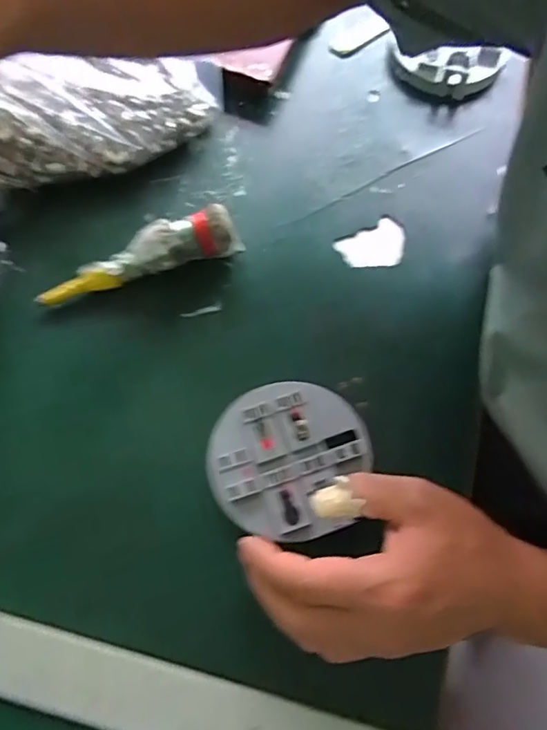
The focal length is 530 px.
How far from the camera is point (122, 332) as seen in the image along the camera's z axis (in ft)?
1.30

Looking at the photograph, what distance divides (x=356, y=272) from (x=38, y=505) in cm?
28.9

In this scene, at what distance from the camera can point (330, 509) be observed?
30.2 cm

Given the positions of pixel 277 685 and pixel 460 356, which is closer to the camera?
pixel 277 685

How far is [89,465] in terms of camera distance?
1.278 feet

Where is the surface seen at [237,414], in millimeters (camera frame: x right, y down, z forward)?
(-24, 33, 354)

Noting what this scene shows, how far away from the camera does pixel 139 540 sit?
0.38 metres

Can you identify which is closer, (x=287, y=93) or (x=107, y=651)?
(x=107, y=651)

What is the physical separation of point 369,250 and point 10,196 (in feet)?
0.95

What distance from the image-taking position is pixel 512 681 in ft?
1.53

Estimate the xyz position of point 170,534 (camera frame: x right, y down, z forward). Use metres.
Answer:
(-0.074, 0.121, 0.381)

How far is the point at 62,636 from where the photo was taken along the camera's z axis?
0.33 m

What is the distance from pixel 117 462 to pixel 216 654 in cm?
14.9

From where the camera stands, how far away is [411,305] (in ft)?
1.35

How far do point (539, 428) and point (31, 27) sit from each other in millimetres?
363

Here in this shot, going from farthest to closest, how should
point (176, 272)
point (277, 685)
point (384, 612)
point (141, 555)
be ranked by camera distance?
1. point (176, 272)
2. point (141, 555)
3. point (277, 685)
4. point (384, 612)

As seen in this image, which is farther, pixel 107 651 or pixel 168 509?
pixel 168 509

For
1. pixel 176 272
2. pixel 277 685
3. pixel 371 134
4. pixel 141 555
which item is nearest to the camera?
pixel 277 685

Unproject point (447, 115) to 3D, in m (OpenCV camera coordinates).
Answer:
(0.159, -0.227, 0.485)

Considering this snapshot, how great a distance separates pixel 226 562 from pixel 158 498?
0.07 meters

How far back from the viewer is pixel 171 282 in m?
0.41

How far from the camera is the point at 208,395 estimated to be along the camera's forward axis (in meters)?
0.41

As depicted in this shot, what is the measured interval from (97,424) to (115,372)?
0.133 ft
